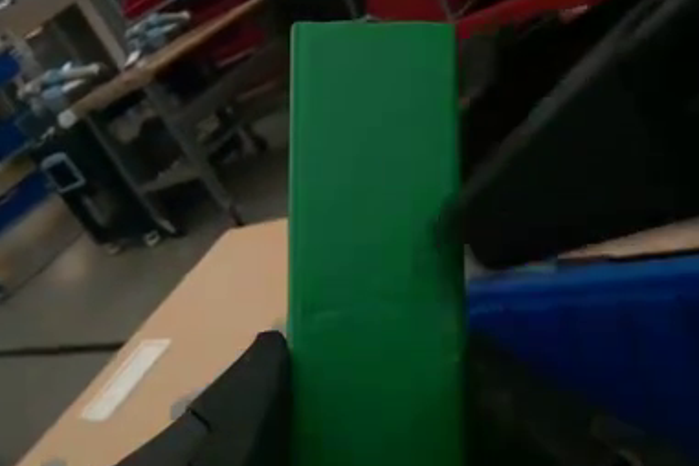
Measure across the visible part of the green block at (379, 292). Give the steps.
Real size ≈ 2.8 cm
Edges: (290, 292), (463, 292)
Apparent size = 463 - 290 = 173 px
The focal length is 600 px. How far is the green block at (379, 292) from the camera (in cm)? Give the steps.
Distance from the camera = focal length × real size / apparent size = 600 × 2.8 / 173 = 9.7 cm
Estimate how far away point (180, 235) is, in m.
3.841
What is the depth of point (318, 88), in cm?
10.2
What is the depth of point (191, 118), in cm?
366.9
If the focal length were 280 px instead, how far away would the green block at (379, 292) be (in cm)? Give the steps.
Distance from the camera = focal length × real size / apparent size = 280 × 2.8 / 173 = 4.5 cm
